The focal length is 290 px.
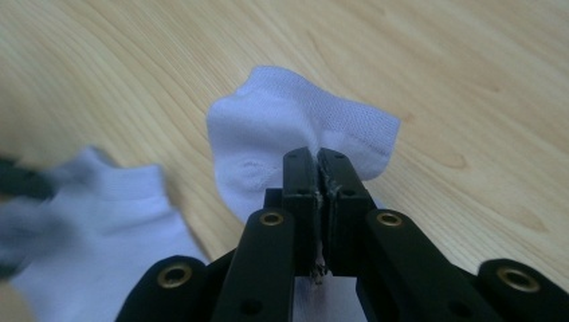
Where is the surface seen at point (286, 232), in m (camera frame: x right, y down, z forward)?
(0.001, 0.017, 0.067)

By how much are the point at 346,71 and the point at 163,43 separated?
5.23 inches

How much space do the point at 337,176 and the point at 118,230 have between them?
0.127 metres

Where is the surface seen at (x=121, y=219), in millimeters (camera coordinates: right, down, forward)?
(-87, 31, 155)

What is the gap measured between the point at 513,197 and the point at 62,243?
249 mm

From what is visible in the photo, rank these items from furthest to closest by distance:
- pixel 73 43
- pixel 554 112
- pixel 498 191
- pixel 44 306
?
pixel 73 43
pixel 554 112
pixel 498 191
pixel 44 306

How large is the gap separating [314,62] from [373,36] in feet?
0.165

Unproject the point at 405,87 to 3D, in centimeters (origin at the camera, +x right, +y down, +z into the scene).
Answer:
(8.2, -4.9, 19.5)

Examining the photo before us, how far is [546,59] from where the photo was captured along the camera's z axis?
20.4 cm

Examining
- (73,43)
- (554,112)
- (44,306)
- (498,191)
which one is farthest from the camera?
(73,43)

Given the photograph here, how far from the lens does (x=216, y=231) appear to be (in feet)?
0.517

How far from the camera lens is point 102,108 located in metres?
0.188

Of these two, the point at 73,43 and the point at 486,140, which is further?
the point at 73,43

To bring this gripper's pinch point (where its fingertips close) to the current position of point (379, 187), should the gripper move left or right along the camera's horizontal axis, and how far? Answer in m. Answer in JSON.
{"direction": "right", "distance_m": 0.046}

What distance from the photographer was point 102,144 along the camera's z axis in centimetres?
17.8

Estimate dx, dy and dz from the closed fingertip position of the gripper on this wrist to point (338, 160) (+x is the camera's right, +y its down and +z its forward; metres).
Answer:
(0.009, -0.007, -0.016)

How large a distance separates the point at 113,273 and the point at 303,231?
0.119 metres

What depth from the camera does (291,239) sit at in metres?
0.065

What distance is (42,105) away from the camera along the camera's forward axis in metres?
0.189

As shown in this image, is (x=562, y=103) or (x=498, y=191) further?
(x=562, y=103)

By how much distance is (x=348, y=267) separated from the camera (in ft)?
0.261

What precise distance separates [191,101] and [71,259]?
0.110 meters

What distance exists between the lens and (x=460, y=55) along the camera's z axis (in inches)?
8.10

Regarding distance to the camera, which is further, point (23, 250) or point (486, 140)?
point (486, 140)

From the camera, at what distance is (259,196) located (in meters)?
0.147

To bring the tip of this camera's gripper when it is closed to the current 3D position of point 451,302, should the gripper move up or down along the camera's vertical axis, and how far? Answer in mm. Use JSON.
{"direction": "down", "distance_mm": 17}

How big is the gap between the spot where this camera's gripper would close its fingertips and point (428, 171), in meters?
0.097
